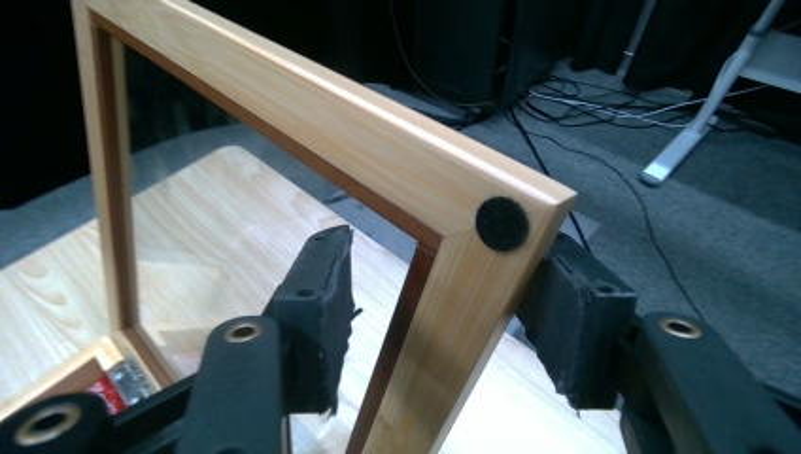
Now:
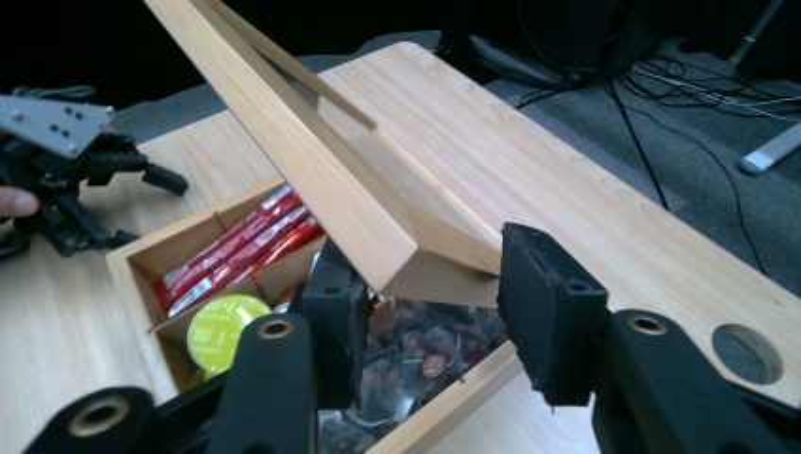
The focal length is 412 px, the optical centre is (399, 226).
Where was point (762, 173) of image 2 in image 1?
[662, 182]
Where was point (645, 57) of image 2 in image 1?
[540, 81]
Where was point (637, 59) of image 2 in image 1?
[533, 84]
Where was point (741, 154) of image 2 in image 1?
[641, 166]
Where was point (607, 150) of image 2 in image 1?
hidden
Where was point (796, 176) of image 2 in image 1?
[693, 181]
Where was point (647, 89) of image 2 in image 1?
[546, 113]
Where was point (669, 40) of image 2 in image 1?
[561, 61]
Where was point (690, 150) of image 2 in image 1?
[595, 169]
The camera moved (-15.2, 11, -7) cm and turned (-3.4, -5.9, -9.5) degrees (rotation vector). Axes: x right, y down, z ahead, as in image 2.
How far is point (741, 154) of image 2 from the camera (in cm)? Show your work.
In image 1: (641, 166)
Lens distortion: small
Corrected for the turn = (641, 166) rotated by (3.4, 5.9, 9.5) degrees = (714, 184)
Shift in y = 184 − 154 = 30 px
Pixels from centre = 184 − 226 = -42 px
Depth = (focal length × move down − pixels from centre × move ahead) / shift = (412 × 11 − (-42) × (-7)) / 30 = (4532 − 294) / 30 = 4238 / 30 = 141.3 cm
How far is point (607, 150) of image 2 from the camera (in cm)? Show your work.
In image 1: hidden, so can't triangulate
Depth by eye ≈ 142.7 cm
